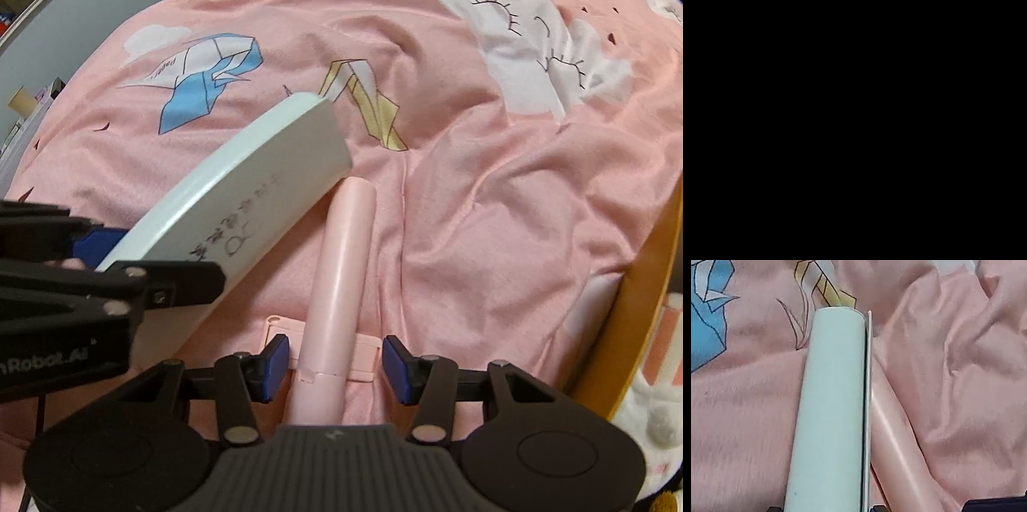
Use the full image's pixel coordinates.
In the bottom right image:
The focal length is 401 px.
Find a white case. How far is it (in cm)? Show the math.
Position in the image: (827, 470)
Endpoints: (790, 465), (869, 469)
Apparent size = sqrt((869 - 790)^2 + (469 - 465)^2) = 79 px
Actual size ≈ 2.7 cm
Depth = focal length * actual size / apparent size = 401 * 2.7 / 79 = 13.7 cm
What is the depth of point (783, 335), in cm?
20.5
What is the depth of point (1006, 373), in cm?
27.2
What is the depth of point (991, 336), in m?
0.278
